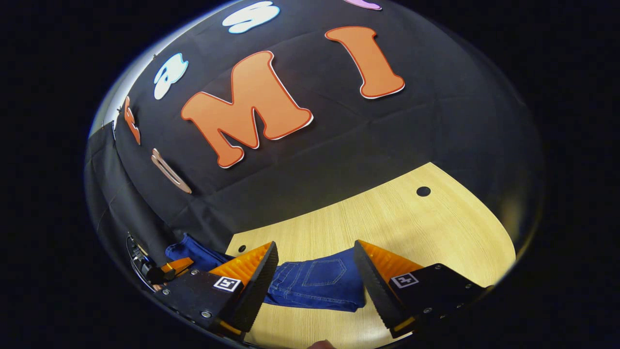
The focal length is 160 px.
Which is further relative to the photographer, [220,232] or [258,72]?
[220,232]

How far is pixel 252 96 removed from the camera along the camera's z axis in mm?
334

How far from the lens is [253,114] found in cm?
36.4

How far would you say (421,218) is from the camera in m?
0.352

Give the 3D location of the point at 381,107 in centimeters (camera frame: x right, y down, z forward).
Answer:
(20.2, -22.9, 36.9)

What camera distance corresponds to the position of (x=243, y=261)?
10.1 centimetres

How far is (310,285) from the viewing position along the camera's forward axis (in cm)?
31.0

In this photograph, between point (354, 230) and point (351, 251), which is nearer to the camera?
point (351, 251)

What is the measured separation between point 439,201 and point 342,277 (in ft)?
1.242

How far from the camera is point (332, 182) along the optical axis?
52.9cm

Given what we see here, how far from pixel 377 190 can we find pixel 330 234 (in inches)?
9.96

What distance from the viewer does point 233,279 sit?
0.067 metres

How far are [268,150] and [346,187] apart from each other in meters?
0.305

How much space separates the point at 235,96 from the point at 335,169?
39.4 centimetres

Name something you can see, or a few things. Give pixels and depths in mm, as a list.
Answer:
- jeans (319, 286): 297 mm
- counter (436, 228): 296 mm

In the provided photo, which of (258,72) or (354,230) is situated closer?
(258,72)

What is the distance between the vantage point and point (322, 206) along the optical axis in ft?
1.954

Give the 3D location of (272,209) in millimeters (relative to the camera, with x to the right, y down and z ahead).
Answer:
(-152, 141, 593)
